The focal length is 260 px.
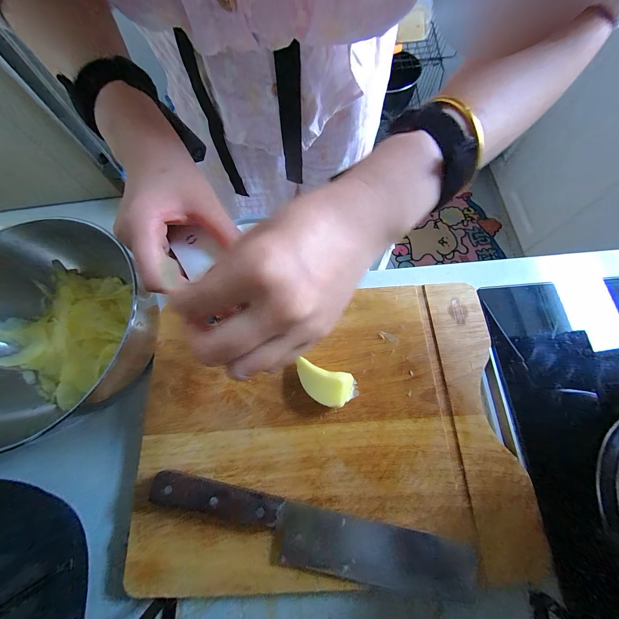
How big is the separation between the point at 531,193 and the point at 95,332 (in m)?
1.500

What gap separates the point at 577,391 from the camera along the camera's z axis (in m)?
0.372

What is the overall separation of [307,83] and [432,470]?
0.492 meters

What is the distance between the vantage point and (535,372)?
1.432ft

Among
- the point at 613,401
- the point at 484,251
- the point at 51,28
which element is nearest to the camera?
the point at 51,28

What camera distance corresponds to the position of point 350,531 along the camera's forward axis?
0.792 ft

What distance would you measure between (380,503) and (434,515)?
51 millimetres

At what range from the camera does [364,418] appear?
0.893 feet

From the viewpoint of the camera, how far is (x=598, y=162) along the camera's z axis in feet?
2.834

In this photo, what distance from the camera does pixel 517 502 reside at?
0.796 feet

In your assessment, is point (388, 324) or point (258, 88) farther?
point (258, 88)

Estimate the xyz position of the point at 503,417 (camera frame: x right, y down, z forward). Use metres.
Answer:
(0.206, 0.115, 0.280)

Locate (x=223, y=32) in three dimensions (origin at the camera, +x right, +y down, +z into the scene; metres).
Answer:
(-0.071, -0.230, 0.219)

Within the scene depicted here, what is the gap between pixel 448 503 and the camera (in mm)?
248

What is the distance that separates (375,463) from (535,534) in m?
0.145

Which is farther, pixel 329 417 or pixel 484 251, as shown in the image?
pixel 484 251

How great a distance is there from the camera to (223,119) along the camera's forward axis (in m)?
0.409

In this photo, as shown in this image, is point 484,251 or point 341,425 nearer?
point 341,425

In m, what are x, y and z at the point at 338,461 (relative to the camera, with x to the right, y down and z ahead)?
(0.029, 0.150, 0.260)

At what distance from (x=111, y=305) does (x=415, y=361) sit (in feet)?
1.173

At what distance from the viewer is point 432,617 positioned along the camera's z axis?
0.235 m

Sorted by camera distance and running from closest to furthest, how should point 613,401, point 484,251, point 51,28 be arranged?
point 51,28, point 613,401, point 484,251

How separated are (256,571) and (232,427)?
122 mm
